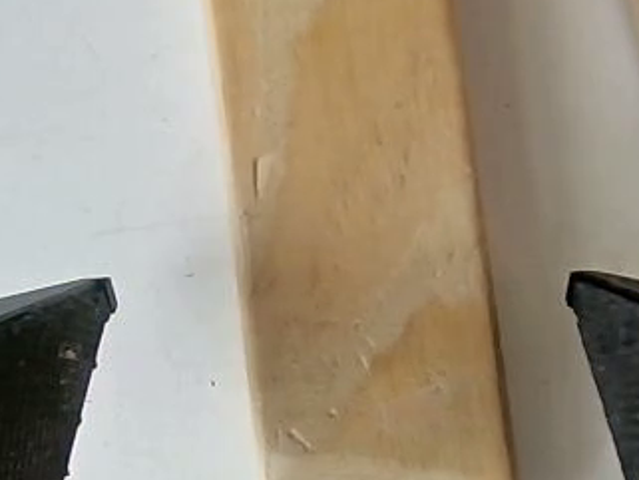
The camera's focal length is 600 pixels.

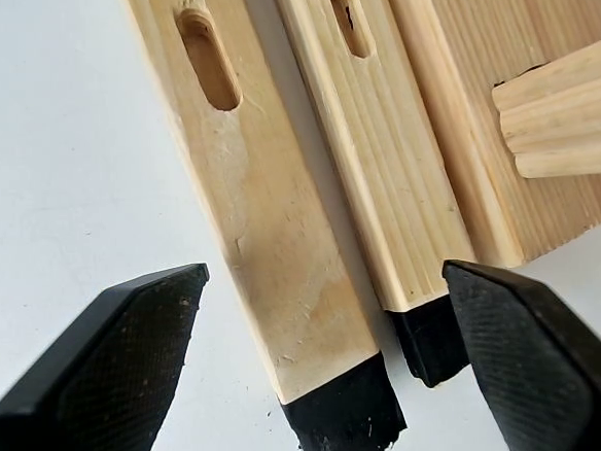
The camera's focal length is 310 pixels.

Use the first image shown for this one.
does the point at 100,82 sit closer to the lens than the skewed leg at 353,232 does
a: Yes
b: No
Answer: b
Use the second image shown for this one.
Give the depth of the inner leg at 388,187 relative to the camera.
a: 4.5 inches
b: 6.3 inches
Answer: a
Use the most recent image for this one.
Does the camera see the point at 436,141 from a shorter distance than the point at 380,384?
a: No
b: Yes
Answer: a
